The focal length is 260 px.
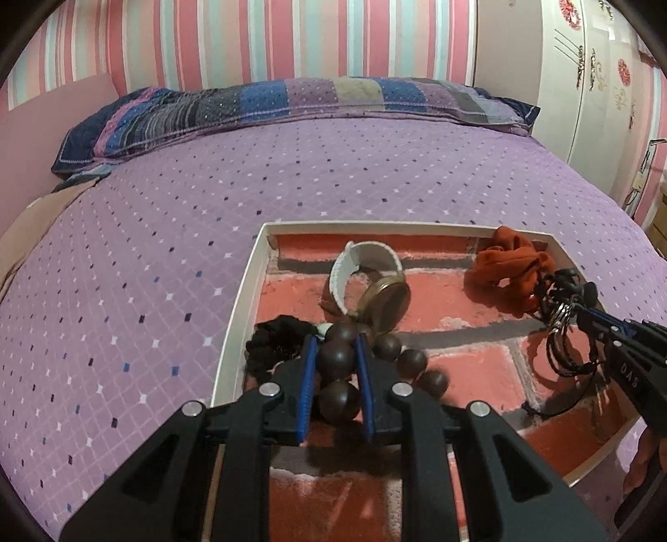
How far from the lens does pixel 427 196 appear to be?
0.33 metres

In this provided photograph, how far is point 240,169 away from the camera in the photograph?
41.9cm

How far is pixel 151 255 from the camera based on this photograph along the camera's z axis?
0.26 meters

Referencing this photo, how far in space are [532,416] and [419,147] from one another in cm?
54.8

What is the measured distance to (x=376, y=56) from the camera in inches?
41.49

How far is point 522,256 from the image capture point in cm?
16.8

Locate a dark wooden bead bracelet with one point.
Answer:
[387, 346]

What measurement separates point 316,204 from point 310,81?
0.72 meters

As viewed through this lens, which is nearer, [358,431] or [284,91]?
[358,431]

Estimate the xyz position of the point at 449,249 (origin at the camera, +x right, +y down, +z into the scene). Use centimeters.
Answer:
(11.7, -2.5, 24.1)

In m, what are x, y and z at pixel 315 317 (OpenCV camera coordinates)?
(-0.013, 0.033, 0.191)

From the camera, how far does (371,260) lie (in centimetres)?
22.1

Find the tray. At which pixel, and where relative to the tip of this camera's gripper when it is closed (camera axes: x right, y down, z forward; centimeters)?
(238, 309), offset (-6.2, -1.2, 2.7)

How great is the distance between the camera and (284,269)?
0.750ft

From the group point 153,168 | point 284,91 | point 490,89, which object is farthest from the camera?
point 490,89

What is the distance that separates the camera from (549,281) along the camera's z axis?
176mm

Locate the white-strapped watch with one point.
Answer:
(371,279)

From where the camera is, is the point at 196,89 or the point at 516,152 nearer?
the point at 516,152

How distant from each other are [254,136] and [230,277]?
542 mm

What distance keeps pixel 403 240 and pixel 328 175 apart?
0.642 ft
